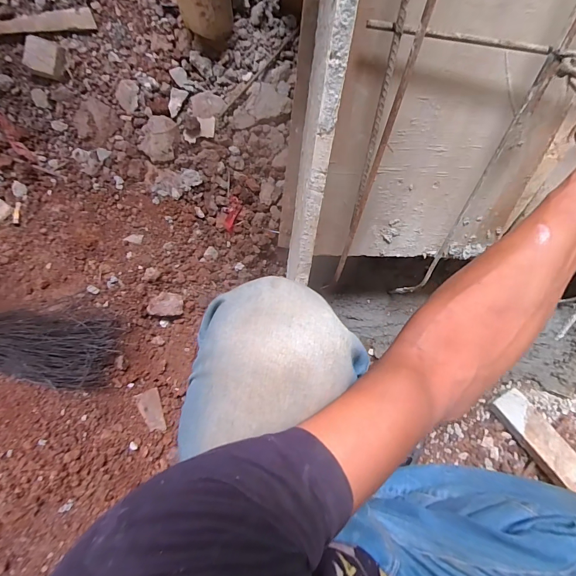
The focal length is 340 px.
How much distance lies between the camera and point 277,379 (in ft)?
0.761

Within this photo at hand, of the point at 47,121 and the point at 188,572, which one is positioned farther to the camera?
the point at 47,121

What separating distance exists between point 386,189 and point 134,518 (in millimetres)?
491

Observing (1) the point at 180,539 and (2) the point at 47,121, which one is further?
(2) the point at 47,121

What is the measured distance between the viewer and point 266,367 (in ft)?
0.755

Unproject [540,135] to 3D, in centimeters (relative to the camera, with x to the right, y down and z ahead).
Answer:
(36.6, -22.1, 48.8)

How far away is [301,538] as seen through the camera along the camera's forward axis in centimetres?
19.3

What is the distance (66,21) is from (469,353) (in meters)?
0.796

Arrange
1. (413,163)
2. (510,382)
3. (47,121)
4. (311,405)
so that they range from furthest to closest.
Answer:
(510,382)
(47,121)
(413,163)
(311,405)

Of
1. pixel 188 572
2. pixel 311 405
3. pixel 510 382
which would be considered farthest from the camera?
pixel 510 382

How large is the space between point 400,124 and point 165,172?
16.16 inches

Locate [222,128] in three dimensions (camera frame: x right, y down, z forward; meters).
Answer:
(-0.123, -0.298, 0.630)

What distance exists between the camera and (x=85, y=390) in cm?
52.5

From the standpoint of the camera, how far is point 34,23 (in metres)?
0.574

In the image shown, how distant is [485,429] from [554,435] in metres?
0.128

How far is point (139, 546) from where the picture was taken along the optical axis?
169mm

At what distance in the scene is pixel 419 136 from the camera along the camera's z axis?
0.471 metres

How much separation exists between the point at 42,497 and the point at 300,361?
55.9 centimetres

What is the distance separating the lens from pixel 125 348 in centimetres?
56.8

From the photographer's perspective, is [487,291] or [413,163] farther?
[413,163]

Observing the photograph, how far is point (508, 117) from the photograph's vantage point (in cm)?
45.8

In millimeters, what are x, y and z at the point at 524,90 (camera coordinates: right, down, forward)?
(307, -256, 437)

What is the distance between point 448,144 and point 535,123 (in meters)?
0.122
